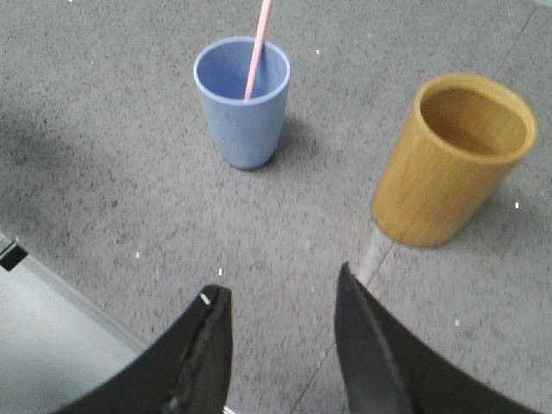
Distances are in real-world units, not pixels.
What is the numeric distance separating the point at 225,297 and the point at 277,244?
10.81 inches

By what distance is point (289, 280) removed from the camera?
359 mm

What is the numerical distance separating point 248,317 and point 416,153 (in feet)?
0.59

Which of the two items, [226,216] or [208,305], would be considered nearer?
[208,305]

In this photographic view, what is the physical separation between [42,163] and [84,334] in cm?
92.3

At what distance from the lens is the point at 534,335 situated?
1.118ft

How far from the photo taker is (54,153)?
42.7 centimetres

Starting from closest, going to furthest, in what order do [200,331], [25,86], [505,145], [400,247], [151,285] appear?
[200,331] → [505,145] → [151,285] → [400,247] → [25,86]

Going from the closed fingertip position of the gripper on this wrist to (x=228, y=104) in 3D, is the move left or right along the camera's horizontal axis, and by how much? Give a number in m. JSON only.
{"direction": "left", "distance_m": 0.038}

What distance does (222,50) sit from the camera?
0.36m

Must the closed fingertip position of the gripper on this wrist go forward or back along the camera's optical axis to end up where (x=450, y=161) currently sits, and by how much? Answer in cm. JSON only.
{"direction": "forward", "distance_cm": 16.1}

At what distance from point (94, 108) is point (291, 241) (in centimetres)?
26.2

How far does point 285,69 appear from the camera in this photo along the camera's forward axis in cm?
35.2

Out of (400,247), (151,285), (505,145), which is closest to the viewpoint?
(505,145)

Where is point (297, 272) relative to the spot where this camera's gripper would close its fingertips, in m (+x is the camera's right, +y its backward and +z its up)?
(0.018, -0.247, -0.033)

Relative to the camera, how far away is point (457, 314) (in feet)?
1.14

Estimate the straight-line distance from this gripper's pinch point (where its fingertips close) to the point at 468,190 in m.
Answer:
0.23

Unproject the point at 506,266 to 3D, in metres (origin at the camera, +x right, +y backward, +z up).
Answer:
(0.203, -0.373, -0.060)

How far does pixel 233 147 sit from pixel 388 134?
0.17 meters

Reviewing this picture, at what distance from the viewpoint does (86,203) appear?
0.40 metres

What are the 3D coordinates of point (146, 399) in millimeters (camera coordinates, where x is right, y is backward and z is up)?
(-19, -65, -31)

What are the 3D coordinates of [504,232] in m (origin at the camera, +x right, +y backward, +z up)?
(0.212, -0.392, -0.032)

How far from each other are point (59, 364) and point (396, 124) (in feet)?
3.65

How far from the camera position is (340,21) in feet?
1.83

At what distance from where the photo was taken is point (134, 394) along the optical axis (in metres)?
0.07

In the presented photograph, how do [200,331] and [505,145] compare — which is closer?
[200,331]

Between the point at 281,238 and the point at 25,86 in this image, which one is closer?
the point at 281,238
